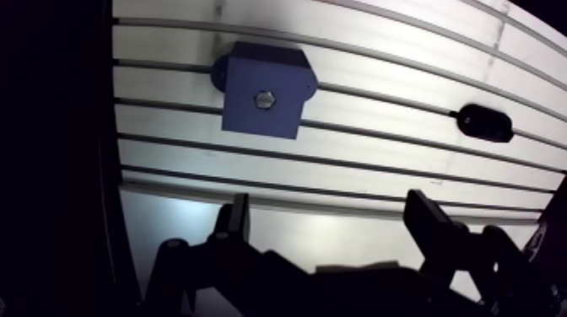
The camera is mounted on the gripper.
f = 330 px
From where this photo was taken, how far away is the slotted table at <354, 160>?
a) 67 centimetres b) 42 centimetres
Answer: b
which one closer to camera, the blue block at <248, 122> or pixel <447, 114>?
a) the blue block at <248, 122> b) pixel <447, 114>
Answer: a
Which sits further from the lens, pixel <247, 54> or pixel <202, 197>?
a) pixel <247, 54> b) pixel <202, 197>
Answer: b
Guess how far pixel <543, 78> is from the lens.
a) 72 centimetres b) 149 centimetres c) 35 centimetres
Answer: c
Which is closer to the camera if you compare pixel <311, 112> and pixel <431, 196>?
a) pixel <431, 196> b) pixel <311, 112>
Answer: b
